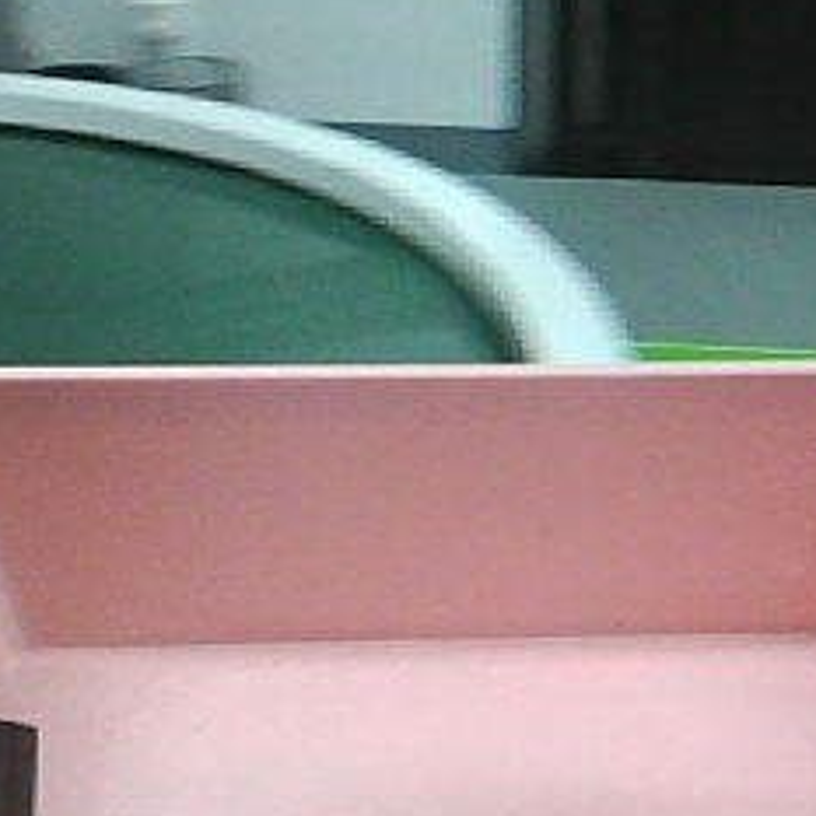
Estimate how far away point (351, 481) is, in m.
0.463
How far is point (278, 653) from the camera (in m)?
0.499
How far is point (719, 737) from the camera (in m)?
0.482
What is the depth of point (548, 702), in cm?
49.1
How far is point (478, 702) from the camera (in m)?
0.490
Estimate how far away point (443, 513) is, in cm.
47.4
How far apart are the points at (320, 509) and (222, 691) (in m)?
0.063
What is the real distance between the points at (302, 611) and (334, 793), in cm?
5.7
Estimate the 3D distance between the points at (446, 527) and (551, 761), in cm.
7.1
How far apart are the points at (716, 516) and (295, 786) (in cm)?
13.6
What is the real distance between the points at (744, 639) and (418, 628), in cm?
9.5
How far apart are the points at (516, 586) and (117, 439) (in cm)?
11.8
